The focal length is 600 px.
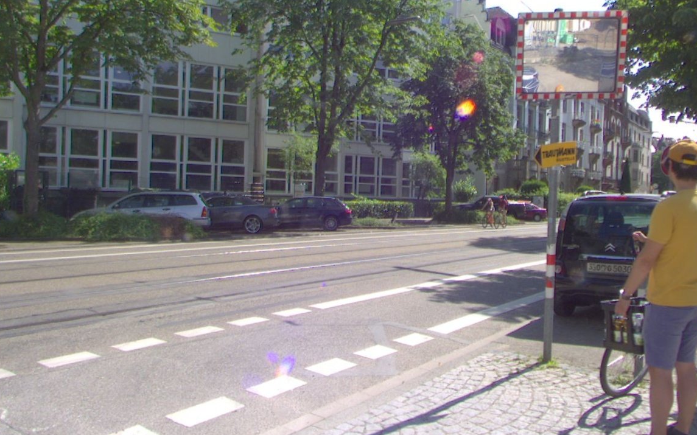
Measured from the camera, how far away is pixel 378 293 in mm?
9288

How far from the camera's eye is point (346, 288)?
9750mm

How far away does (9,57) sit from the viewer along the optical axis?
16.6 m

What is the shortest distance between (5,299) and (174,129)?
24286 millimetres

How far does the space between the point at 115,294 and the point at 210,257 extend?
5.08 m

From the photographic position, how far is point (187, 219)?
19.8 m

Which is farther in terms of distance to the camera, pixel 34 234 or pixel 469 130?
pixel 469 130

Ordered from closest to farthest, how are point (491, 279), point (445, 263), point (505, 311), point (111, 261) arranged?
point (505, 311) < point (491, 279) < point (111, 261) < point (445, 263)

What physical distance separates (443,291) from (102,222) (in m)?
11.6

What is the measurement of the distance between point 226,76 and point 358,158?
41.7 feet

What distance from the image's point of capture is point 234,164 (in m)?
32.9

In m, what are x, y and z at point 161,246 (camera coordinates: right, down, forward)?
(-5.10, 0.76, 16.57)

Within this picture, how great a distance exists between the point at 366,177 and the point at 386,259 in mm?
28345

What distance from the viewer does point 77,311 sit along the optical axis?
7.22 metres

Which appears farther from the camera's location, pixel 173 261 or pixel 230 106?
pixel 230 106

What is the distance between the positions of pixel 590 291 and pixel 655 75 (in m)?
8.10

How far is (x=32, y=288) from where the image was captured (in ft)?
29.1

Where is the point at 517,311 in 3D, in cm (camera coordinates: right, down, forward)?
(241, 128, 845)

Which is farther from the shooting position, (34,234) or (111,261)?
(34,234)

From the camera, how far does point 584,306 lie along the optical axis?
769cm

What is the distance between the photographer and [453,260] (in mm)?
14752

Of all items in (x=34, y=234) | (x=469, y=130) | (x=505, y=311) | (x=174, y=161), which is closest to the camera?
(x=505, y=311)

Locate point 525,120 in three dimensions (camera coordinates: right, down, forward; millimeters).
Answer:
(18379, -9697, 61249)
